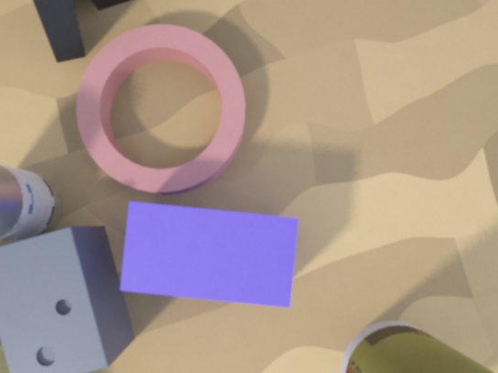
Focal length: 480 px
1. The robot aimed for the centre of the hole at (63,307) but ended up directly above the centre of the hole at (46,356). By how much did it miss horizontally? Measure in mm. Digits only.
27
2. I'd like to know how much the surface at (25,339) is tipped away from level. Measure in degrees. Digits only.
0
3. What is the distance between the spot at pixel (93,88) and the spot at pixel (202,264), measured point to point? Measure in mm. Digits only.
134
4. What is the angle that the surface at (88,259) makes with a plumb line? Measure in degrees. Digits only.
0
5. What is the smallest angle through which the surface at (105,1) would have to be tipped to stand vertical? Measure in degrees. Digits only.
0
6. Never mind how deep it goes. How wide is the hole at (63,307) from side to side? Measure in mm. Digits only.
9
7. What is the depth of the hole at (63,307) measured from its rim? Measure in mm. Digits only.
5
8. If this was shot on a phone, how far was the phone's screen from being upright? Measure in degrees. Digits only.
85
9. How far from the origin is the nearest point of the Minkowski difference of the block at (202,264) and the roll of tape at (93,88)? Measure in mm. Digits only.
8
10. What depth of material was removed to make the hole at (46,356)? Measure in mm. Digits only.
3
